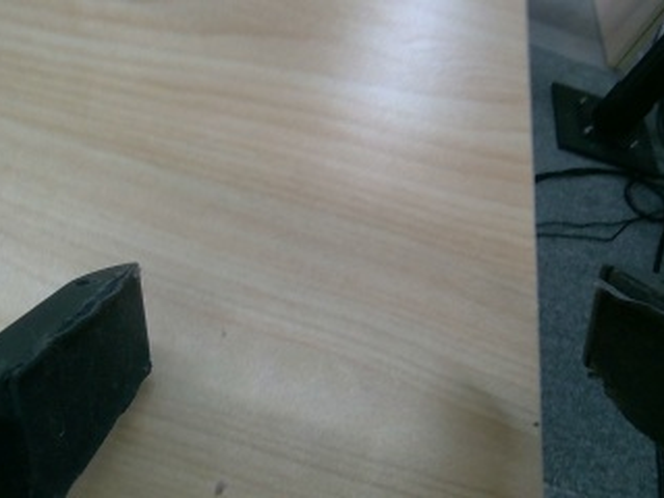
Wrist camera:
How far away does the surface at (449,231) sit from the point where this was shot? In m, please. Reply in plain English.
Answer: Looking through the camera, the surface at (449,231) is about 0.139 metres away.
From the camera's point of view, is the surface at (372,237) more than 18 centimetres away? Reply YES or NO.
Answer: NO
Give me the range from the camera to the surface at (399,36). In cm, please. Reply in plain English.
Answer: In this image, the depth of the surface at (399,36) is roughly 19.0 centimetres.
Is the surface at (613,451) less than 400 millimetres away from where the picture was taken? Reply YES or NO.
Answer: NO
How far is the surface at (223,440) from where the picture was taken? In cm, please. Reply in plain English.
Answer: The camera is separated from the surface at (223,440) by 9.6 centimetres.
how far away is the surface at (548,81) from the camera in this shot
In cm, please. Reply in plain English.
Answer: The camera sees the surface at (548,81) at a depth of 150.0 centimetres.
